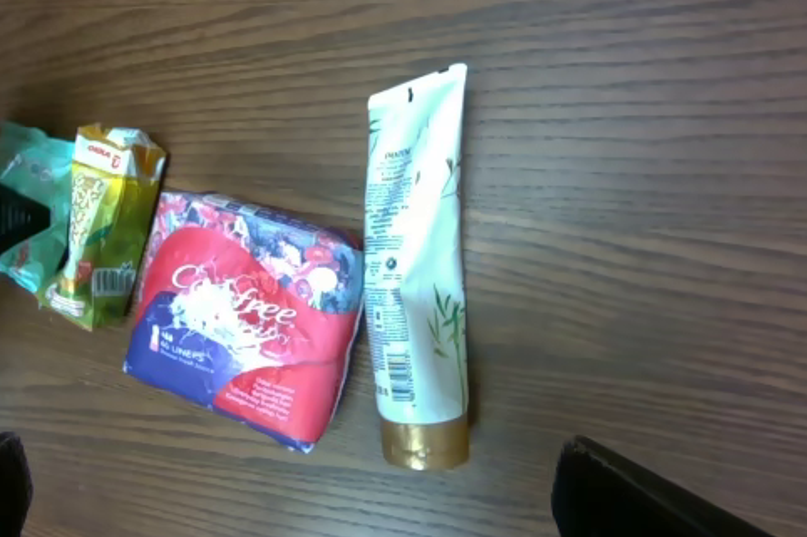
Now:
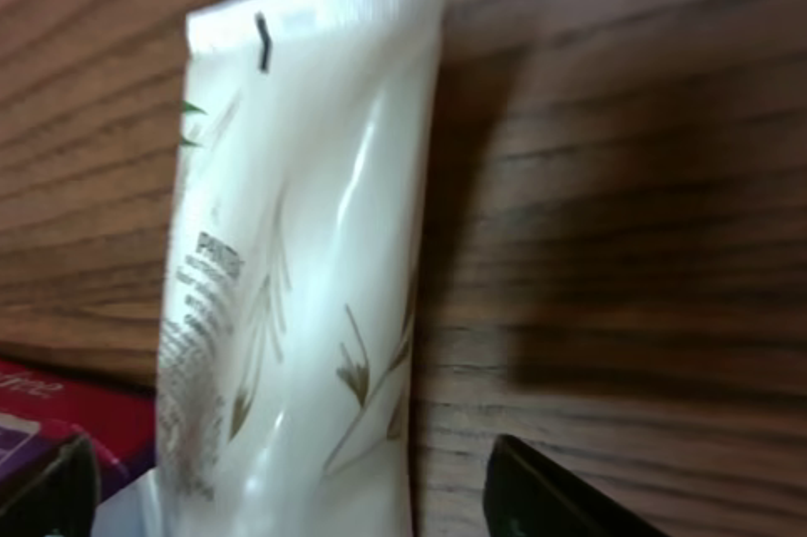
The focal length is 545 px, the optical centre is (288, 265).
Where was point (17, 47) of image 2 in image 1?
[343, 83]
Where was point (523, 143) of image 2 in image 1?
[530, 165]
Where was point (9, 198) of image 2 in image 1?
[307, 140]
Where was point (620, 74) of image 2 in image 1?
[562, 151]
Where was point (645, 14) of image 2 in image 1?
[571, 137]
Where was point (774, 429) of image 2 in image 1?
[585, 270]
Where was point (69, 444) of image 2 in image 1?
on the gripper
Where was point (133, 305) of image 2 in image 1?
[354, 197]
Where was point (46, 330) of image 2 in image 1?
[298, 202]
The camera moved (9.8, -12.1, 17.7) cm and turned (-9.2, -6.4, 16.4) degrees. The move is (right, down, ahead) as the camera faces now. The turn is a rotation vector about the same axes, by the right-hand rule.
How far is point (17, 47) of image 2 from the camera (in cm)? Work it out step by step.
Match in image 1: (343, 83)
Lens distortion: small
Corrected for the turn = (343, 83) rotated by (9.2, 6.4, -16.4) degrees = (339, -41)
Shift in x = 339 - 17 = 322 px
Pixels from centre = 339 - 288 = 51 px
Depth = (focal length * move right - pixels from centre * move ahead) / shift = (545 * 9.8 - 51 * 17.7) / 322 = (5341 - 902.7) / 322 = 4438.3 / 322 = 13.8 cm
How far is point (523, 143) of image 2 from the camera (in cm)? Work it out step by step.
Match in image 1: (530, 165)
Lens distortion: small
Corrected for the turn = (530, 165) rotated by (9.2, 6.4, -16.4) degrees = (566, -19)
Shift in y = -19 - 143 = -162 px
Pixels from centre = -19 - 265 = -284 px
Depth = (focal length * move down - pixels from centre * move ahead) / shift = (545 * (-12.1) - (-284) * 17.7) / (-162) = (-6594.5 - (-5026.8)) / (-162) = -1567.7 / (-162) = 9.7 cm
